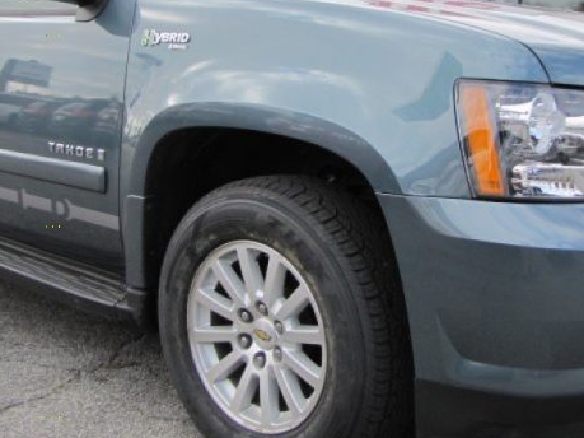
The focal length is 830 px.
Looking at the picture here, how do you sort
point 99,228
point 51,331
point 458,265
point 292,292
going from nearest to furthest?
point 458,265 → point 292,292 → point 99,228 → point 51,331

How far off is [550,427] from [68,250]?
6.12 feet

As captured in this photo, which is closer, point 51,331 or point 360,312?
point 360,312

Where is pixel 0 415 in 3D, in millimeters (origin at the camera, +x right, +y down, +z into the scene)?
(-975, 655, 2843)

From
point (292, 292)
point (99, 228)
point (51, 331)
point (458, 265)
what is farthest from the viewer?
point (51, 331)

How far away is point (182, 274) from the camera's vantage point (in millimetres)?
2493

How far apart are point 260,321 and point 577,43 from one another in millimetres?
1130

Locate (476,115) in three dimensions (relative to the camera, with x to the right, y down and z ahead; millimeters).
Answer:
(431, -242, 1926)

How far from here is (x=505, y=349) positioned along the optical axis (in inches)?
75.5

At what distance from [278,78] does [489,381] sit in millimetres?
942

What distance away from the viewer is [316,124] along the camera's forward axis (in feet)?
6.96

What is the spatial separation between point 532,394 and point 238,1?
135 centimetres

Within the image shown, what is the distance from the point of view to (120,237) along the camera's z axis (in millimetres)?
2767

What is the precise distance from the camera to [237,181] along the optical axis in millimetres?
2504

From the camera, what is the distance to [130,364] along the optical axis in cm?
329

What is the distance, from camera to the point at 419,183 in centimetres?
196

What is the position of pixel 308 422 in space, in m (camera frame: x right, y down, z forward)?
(0.04, 0.54, 2.25)

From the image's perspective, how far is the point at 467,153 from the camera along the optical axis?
1922 mm

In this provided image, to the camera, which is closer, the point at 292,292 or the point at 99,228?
the point at 292,292

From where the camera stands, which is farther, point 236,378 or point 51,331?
point 51,331

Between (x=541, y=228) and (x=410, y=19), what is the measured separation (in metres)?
0.64

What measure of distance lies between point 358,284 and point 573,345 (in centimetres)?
52

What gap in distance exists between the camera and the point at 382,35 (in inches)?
82.2
